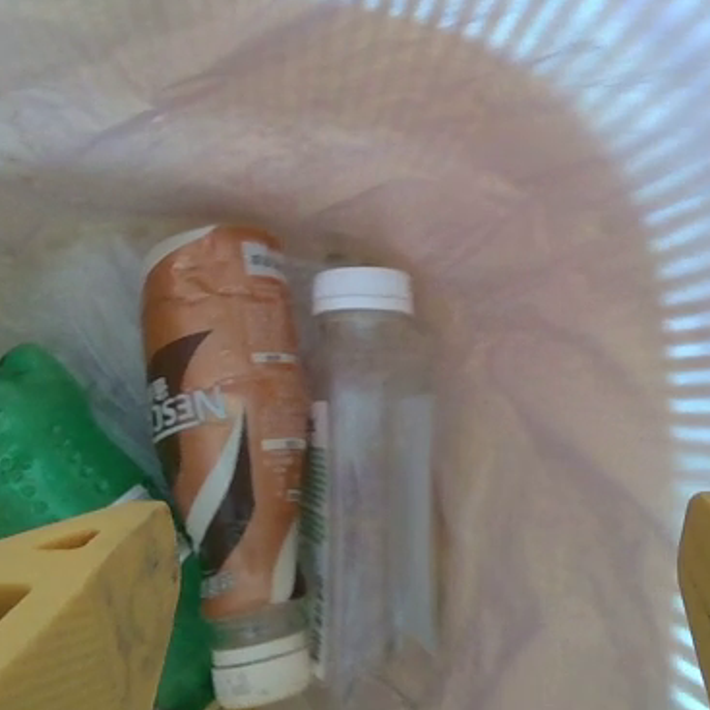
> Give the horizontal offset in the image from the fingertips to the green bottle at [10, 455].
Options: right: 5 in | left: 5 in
left: 5 in
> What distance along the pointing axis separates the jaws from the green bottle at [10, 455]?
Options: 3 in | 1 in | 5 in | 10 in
5 in
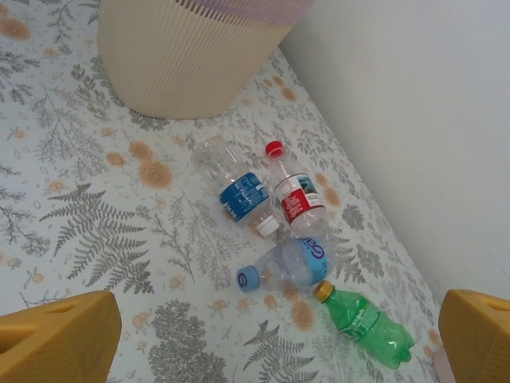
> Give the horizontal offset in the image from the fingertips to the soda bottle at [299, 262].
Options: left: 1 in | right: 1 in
right: 1 in
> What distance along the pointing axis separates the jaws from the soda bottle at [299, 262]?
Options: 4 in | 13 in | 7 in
13 in
